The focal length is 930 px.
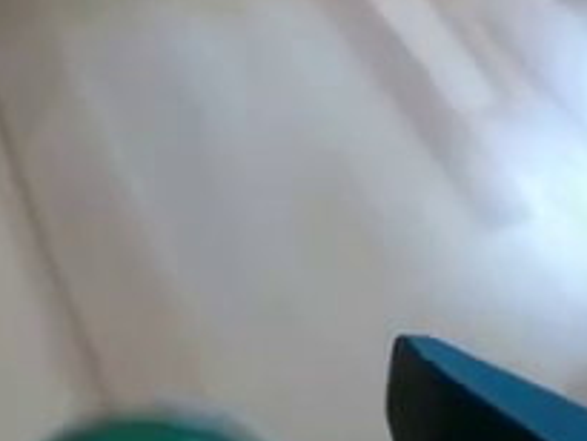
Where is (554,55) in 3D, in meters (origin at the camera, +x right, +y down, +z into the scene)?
(0.100, -0.065, 0.399)

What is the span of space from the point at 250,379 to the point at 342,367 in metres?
0.028

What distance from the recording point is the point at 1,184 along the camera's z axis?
0.272m

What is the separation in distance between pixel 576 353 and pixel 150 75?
0.531 ft

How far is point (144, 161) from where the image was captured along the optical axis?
0.972ft

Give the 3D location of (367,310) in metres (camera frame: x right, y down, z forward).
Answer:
(0.020, 0.027, 0.285)

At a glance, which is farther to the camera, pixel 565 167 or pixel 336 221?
pixel 565 167

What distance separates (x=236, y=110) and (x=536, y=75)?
12.9 centimetres

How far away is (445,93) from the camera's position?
14.33 inches

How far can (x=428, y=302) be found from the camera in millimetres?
295

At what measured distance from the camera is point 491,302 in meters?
0.302

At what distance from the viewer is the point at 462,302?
0.299m

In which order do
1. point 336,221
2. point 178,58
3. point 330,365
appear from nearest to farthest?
point 330,365
point 336,221
point 178,58

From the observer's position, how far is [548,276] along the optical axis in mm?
317

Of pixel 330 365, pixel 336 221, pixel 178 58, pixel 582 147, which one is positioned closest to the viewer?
pixel 330 365

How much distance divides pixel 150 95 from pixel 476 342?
0.131 m

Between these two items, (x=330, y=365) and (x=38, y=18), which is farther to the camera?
(x=38, y=18)

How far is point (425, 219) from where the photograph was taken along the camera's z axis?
317 mm

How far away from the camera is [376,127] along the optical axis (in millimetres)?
341

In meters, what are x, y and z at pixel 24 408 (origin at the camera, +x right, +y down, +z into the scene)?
(-0.068, 0.048, 0.228)

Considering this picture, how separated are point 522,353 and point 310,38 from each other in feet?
0.466

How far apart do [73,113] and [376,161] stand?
10.4 centimetres

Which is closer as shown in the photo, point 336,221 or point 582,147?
point 336,221
